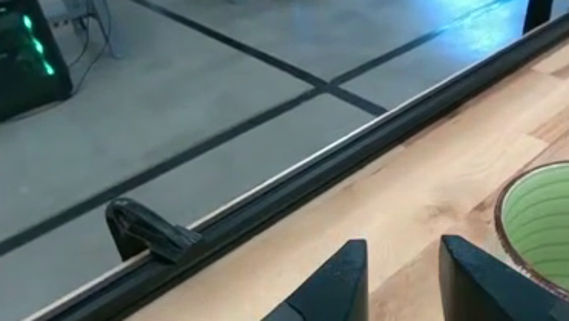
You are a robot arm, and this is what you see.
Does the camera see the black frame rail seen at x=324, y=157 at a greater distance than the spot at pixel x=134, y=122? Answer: No
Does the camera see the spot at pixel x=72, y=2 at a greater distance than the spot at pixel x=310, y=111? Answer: Yes
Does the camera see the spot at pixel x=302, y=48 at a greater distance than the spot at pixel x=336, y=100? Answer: Yes
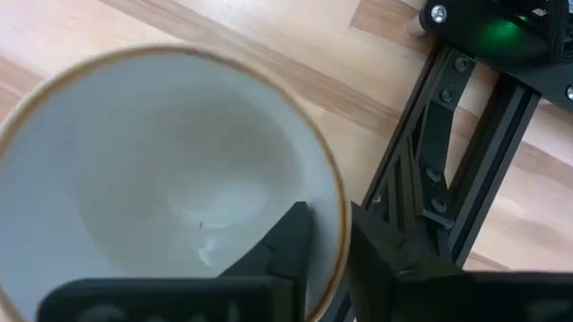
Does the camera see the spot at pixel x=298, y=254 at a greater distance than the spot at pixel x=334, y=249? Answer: No
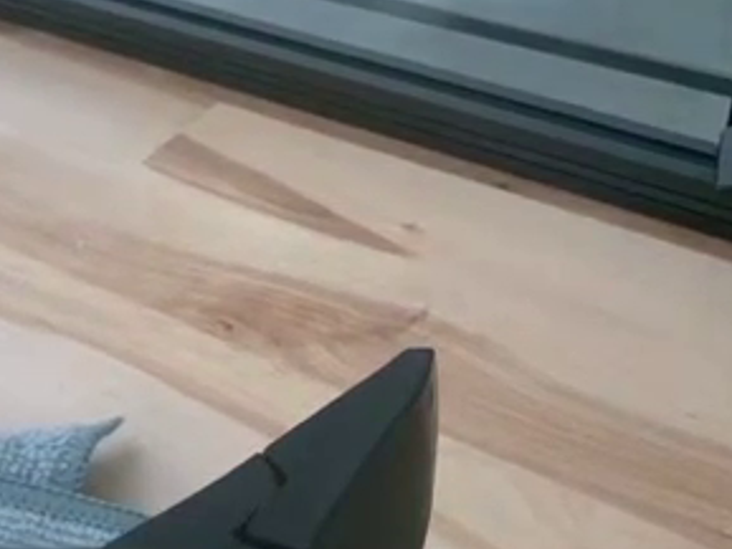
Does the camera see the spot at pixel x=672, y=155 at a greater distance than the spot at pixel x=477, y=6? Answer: No
